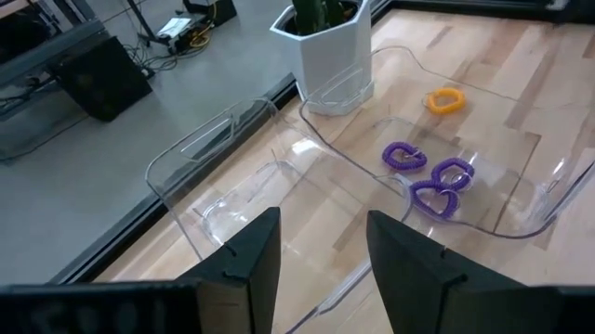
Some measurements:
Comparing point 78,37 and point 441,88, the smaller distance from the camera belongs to point 441,88.
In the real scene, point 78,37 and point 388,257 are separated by 2.94 meters, point to point.
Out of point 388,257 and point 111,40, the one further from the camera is point 111,40.
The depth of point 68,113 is 2.63 meters.
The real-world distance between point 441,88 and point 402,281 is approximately 0.45 meters.
